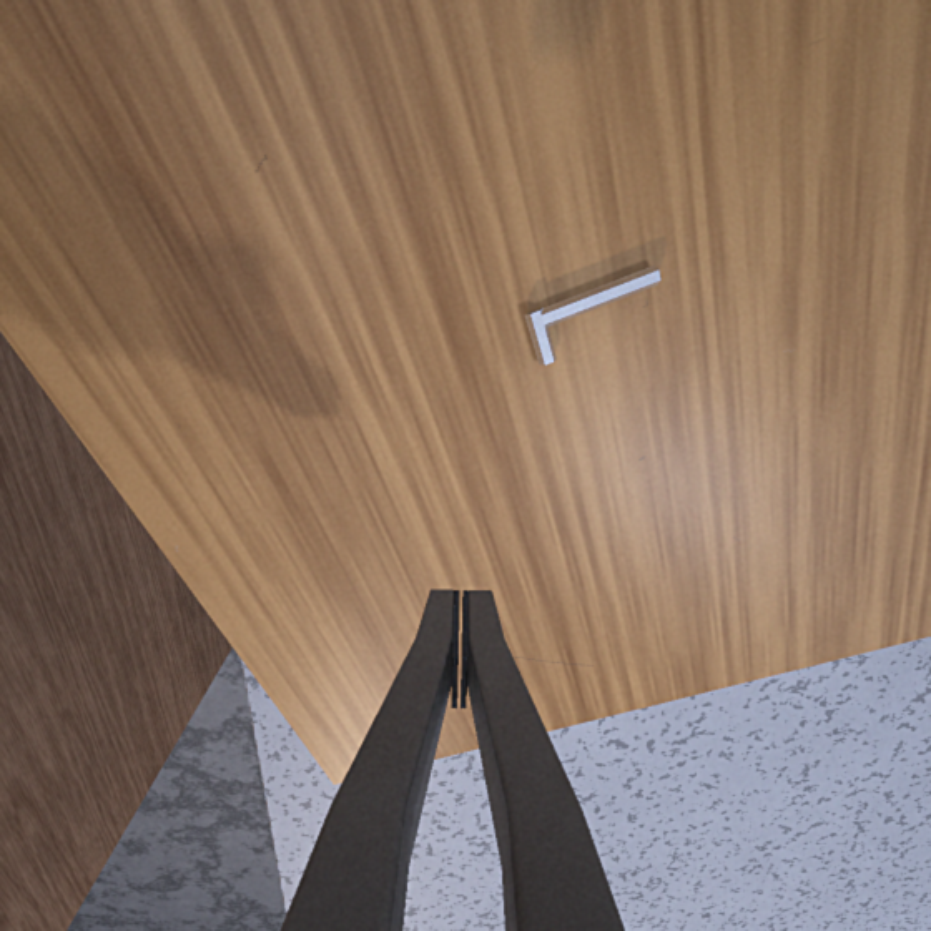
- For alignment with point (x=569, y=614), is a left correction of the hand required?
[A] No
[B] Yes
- [A]
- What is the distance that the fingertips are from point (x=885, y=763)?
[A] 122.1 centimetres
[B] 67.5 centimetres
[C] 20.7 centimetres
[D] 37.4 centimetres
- [D]
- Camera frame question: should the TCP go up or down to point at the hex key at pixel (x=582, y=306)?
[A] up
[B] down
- [A]
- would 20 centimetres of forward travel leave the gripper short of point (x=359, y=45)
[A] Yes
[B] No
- [B]
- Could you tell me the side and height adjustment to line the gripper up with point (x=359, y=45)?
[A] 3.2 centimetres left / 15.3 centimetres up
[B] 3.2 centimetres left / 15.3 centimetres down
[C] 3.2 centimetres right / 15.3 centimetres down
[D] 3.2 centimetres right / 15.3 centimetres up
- [A]
